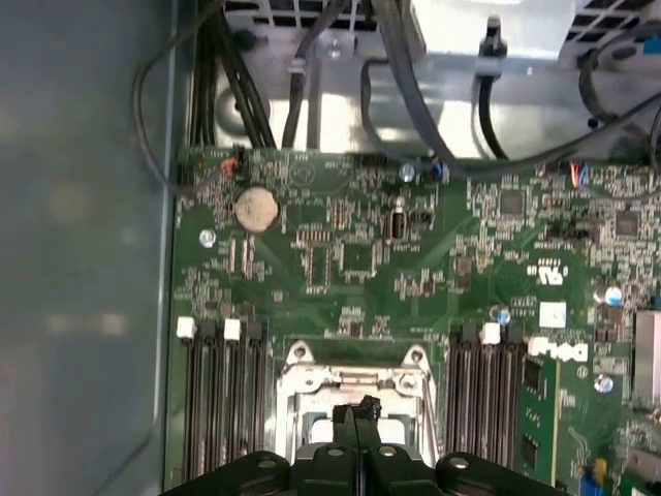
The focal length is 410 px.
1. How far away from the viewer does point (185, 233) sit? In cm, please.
Close to 19.6 centimeters.
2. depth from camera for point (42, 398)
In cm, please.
The camera is 11.0 centimeters from point (42, 398).
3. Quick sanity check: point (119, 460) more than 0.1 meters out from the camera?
yes
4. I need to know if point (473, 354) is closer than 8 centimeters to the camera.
no
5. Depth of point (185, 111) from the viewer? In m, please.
I'd say 0.205 meters.
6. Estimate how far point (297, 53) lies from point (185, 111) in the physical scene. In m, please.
Roughly 0.064 meters.
